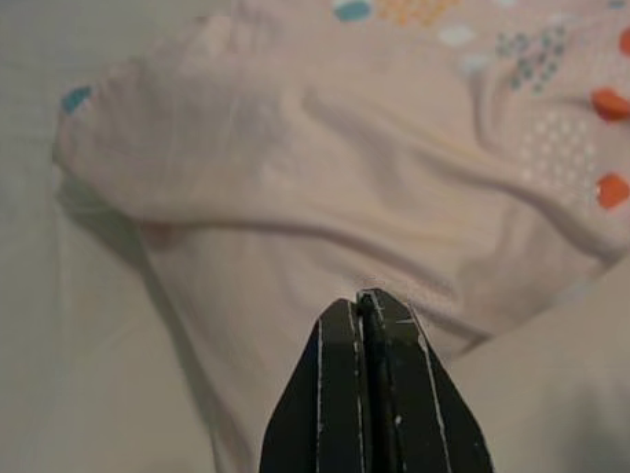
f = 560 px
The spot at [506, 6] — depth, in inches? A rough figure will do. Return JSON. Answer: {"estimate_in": 16}
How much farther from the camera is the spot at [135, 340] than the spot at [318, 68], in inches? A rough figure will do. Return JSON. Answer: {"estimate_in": 4}
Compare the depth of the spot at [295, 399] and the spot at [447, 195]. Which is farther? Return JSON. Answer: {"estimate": "spot at [447, 195]"}
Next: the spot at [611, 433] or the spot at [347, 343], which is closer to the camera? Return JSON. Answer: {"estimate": "spot at [347, 343]"}
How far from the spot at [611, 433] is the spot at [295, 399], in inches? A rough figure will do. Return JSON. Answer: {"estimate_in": 15}
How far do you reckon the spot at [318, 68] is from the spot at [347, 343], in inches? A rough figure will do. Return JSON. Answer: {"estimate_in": 12}
